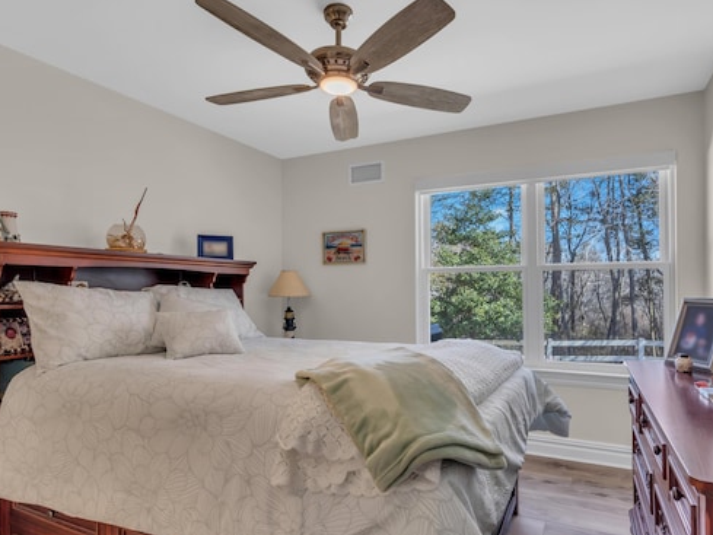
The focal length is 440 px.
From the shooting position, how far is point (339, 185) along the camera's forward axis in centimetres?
436

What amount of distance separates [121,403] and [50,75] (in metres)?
2.21

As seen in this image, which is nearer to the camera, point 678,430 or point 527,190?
point 678,430

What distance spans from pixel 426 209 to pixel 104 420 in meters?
2.95

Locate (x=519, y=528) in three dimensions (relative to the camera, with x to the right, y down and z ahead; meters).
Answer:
(0.88, 1.40, 2.25)

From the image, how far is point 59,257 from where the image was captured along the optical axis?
2.53 meters

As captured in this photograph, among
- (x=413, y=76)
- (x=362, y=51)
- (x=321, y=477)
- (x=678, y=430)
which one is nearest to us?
(x=678, y=430)

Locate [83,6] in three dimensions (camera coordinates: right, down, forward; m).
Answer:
(-1.29, -1.24, 2.30)

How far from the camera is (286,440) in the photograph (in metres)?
1.35

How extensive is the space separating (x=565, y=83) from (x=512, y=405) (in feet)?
7.15

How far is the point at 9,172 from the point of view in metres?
2.70

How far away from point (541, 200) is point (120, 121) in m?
3.16

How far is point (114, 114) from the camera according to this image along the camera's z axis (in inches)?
127

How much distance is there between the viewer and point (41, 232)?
2824mm

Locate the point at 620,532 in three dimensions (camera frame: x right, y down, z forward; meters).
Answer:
(1.38, 1.38, 2.13)

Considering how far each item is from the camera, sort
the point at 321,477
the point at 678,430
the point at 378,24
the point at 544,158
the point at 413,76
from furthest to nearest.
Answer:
the point at 544,158 → the point at 413,76 → the point at 378,24 → the point at 321,477 → the point at 678,430

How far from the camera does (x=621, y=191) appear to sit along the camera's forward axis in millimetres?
3195

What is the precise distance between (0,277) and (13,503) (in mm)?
1088

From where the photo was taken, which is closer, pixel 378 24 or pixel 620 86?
pixel 378 24

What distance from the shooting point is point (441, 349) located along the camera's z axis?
2.14m

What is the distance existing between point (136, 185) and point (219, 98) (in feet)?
4.50

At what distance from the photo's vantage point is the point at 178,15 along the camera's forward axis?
2313mm

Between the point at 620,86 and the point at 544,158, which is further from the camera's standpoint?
the point at 544,158
